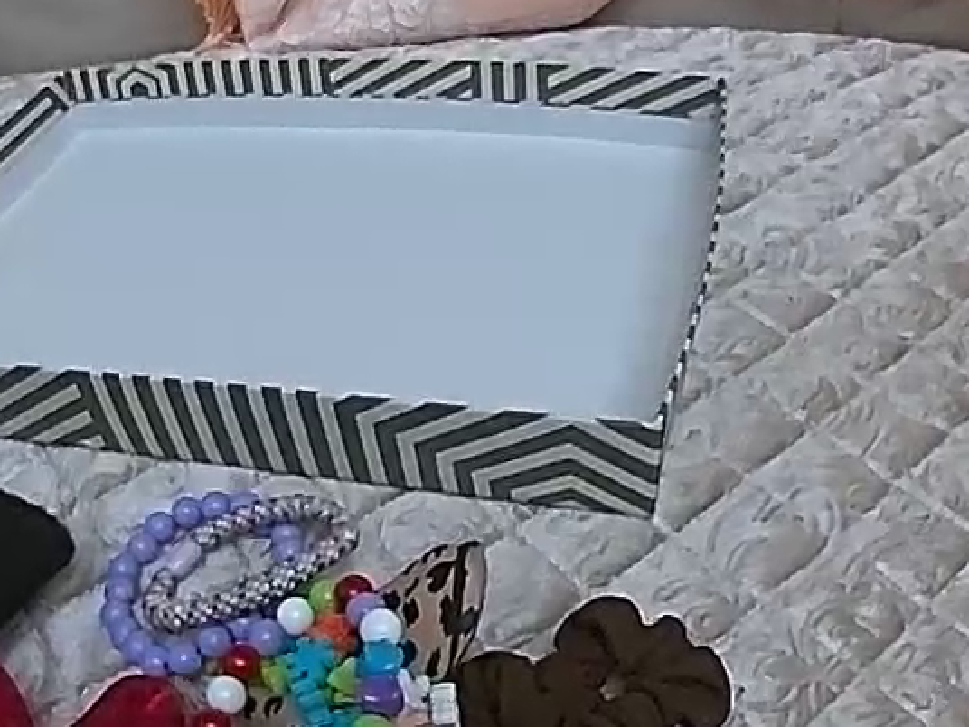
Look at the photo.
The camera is 0.23 m above the bed.
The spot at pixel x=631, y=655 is 0.02 m above the bed.
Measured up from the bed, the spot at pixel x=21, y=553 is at 0.03 m.
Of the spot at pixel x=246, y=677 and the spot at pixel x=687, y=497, the spot at pixel x=687, y=497 is lower.
